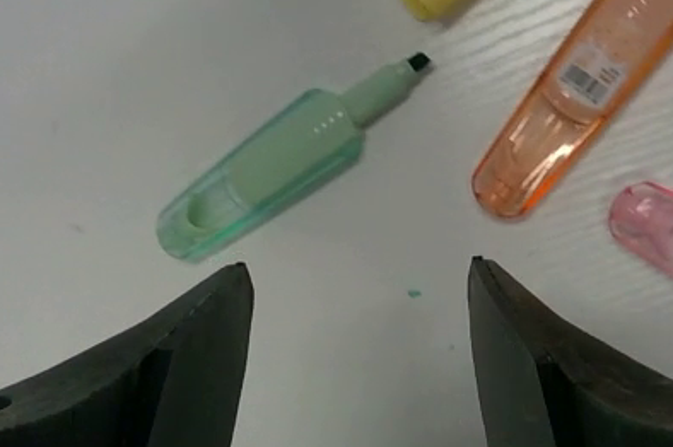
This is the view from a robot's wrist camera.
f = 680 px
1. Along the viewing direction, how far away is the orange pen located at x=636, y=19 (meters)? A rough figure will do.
0.20 meters
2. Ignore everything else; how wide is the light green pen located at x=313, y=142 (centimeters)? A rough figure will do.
3 centimeters
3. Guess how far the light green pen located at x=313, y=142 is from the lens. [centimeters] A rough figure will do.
23 centimeters
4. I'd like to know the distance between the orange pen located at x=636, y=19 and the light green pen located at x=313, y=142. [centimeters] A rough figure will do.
11 centimeters
